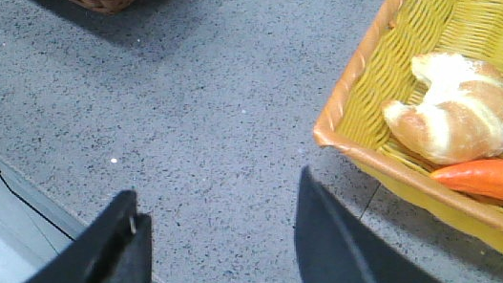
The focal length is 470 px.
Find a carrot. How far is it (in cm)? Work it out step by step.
Location: (486, 177)
Opposite edges: (474, 193), (478, 159)
Size in pixels = sqrt((478 - 474)^2 + (193 - 159)^2) = 34 px
True size: about 2.2 cm
Depth = focal length * true size / size in pixels = 470 * 2.2 / 34 = 30.4 cm
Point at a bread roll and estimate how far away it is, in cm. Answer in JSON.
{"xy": [465, 119], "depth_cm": 31.2}
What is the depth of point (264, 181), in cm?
35.4
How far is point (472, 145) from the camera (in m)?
0.31
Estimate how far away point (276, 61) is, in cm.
43.2
